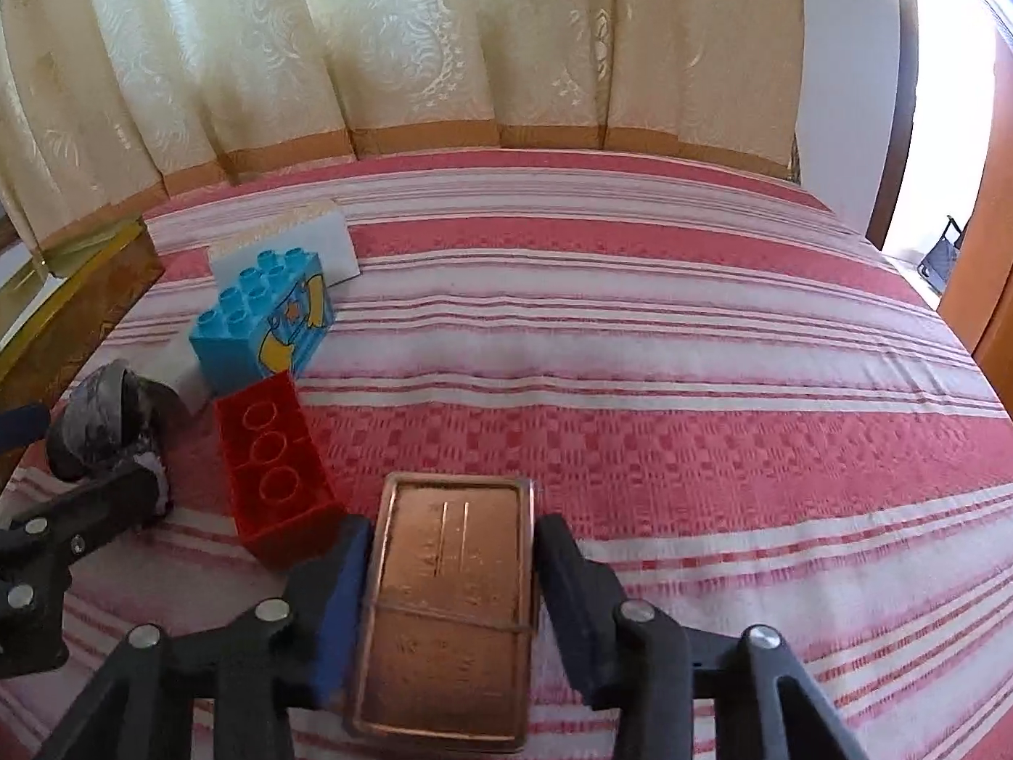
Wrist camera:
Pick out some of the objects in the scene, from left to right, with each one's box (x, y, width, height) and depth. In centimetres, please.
- blue toy brick: [189, 248, 146, 147], 16.2 cm
- white block: [208, 200, 152, 89], 21.2 cm
- red toy brick: [215, 373, 130, 197], 11.7 cm

